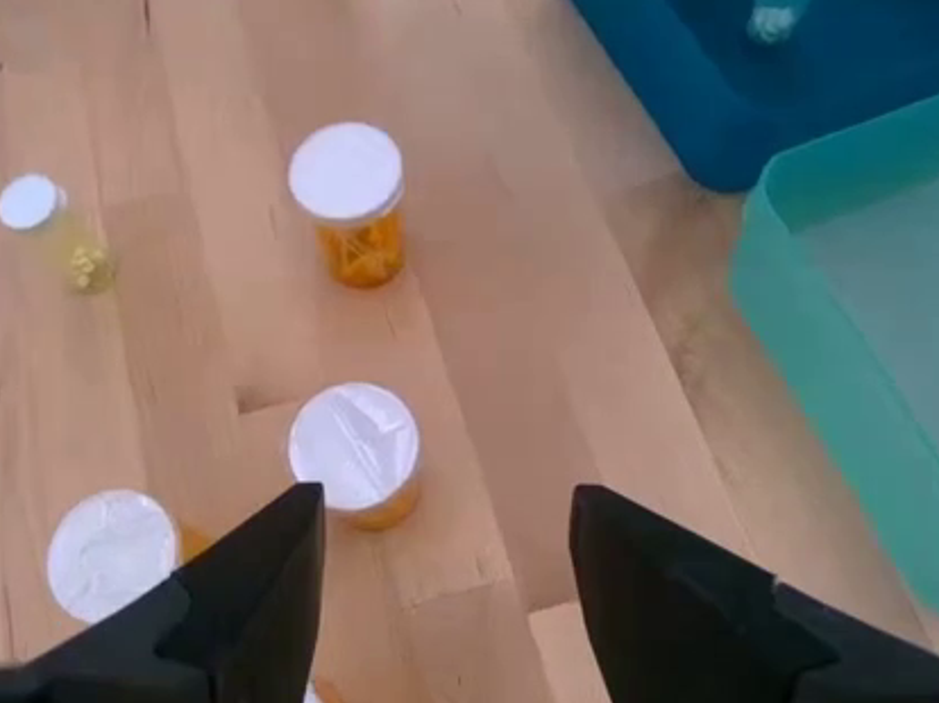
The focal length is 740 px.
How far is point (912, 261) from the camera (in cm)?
32.5
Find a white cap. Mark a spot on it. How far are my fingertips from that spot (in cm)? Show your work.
Where the fingertips would meet: at (459, 521), depth ≈ 10.9 cm
White cap: at (345, 175), depth ≈ 29.1 cm
Ahead = object depth - fingertip depth = 29.1 - 10.9 = 18.2 cm
Right of the fingertips ≈ -2.7 cm
Down from the fingertips ≈ -10.5 cm
Straight-line distance = sqrt(ahead^2 + right^2 + down^2) = sqrt(18.2^2 + (-2.7)^2 + (-10.5)^2) = 21.2 cm
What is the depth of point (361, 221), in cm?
28.9
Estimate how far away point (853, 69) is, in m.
0.36
